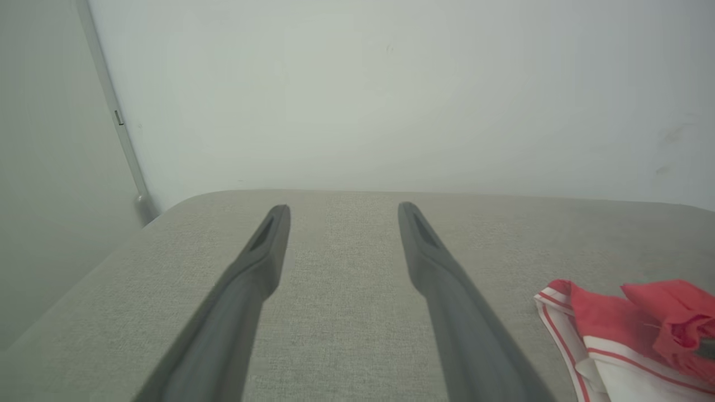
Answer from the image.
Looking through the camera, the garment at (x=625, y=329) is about 208mm away.
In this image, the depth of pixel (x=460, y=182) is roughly 701mm.
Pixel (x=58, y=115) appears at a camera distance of 508mm.
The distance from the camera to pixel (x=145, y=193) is 743mm.
